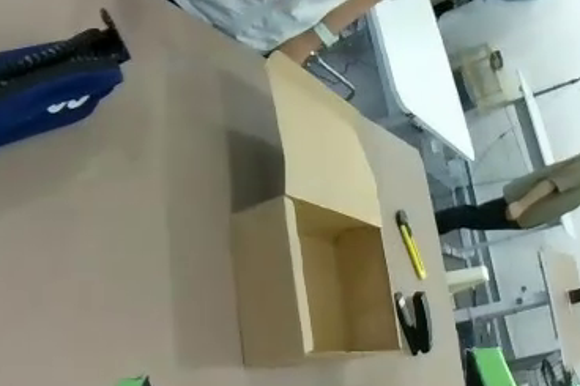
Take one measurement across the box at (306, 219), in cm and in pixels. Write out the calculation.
Physical size ≈ 40.6 cm
Edge pixels: (288, 60), (323, 357)
Size in the image = √((323 − 288)² + (357 − 60)²) = 299 px
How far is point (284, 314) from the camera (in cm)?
61.0
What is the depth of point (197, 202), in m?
0.639
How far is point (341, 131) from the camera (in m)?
0.825
